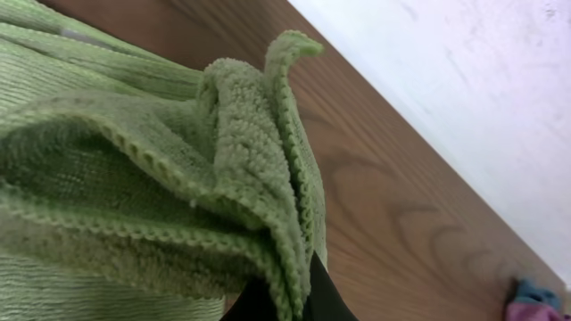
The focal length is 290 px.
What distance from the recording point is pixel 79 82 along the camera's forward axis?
5.33 inches

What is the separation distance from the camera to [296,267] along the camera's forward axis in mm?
70

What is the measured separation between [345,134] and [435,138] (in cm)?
17.5

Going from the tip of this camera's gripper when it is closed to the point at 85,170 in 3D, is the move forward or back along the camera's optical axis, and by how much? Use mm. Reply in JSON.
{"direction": "forward", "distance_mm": 20}

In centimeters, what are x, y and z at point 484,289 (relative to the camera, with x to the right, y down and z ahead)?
(31.9, 20.8, 46.3)

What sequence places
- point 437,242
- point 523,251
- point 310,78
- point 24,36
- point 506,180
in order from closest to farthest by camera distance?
point 24,36 → point 310,78 → point 437,242 → point 506,180 → point 523,251

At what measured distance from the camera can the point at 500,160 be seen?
0.386m

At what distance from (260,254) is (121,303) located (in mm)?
101

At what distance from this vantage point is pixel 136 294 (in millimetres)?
135

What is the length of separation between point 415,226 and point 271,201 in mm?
306

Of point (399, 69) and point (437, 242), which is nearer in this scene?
point (399, 69)

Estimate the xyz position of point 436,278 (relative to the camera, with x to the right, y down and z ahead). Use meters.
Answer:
(0.190, 0.150, 0.366)

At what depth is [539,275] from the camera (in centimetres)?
66.8

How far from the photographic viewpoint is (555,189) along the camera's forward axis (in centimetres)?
41.7

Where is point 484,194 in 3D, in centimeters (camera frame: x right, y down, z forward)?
(31.6, 5.4, 46.2)

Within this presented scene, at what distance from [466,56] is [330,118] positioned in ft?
0.455

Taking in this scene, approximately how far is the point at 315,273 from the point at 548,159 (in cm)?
43.4

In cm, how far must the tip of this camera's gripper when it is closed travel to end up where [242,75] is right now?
7.2

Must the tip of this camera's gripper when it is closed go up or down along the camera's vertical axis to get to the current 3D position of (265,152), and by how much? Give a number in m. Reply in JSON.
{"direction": "up", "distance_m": 0.036}

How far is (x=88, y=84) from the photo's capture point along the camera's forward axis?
13.7 centimetres

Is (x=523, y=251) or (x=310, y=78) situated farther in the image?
(x=523, y=251)

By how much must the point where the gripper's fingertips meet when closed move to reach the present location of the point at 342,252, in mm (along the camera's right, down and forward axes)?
(50, 48, 164)

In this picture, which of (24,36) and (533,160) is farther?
(533,160)

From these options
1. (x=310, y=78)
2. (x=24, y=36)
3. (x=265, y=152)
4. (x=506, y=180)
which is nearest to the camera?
(x=265, y=152)

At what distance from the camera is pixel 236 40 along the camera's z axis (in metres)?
0.199

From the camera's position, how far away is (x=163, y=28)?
0.170 metres

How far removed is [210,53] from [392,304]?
0.979ft
